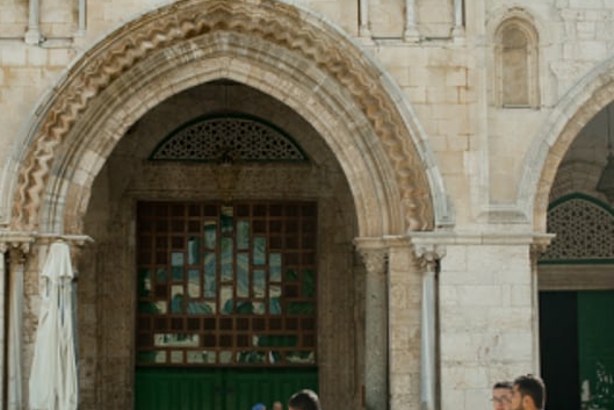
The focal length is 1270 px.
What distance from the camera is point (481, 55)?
48.7 ft

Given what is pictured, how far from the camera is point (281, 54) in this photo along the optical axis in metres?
15.1

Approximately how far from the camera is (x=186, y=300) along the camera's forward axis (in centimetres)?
1808

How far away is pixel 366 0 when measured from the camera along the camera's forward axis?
14919 mm

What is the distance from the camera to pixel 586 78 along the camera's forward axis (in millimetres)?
14830

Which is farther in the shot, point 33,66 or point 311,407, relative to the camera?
point 33,66

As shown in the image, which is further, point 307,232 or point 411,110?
point 307,232

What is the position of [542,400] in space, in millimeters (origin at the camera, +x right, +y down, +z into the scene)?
(1053, 874, 5722)

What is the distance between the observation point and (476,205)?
575 inches

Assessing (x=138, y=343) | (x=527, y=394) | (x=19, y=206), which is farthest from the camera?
(x=138, y=343)

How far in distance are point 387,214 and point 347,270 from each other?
10.9ft

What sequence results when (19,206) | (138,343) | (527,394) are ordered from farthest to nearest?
(138,343)
(19,206)
(527,394)

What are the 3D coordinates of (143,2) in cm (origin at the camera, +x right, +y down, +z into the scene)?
(-190, -234, 1471)

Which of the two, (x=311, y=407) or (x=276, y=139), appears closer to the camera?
(x=311, y=407)

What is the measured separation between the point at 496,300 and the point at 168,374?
5.50 meters

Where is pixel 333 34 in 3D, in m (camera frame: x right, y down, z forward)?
(0.30, -1.97, 14.76)

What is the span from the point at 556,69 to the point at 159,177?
6141 millimetres

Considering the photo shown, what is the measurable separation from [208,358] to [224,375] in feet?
1.12

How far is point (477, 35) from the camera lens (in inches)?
586

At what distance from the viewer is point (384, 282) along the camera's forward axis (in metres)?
15.2

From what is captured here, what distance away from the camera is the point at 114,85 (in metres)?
14.8

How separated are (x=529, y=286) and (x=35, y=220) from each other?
5.71m

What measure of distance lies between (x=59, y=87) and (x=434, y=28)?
14.5ft
